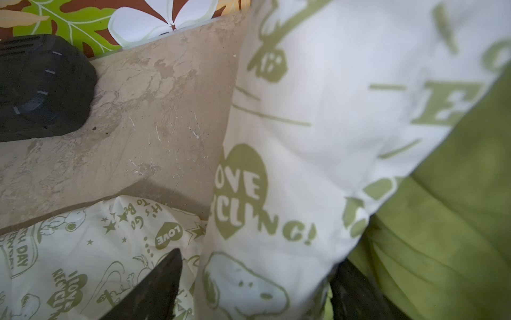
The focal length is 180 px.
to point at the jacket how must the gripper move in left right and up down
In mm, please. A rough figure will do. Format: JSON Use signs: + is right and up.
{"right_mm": 19, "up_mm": 71}
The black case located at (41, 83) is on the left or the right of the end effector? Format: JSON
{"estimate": "left"}
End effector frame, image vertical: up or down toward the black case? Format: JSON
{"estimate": "up"}
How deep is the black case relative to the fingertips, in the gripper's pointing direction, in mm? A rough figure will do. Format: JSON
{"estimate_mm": 192}
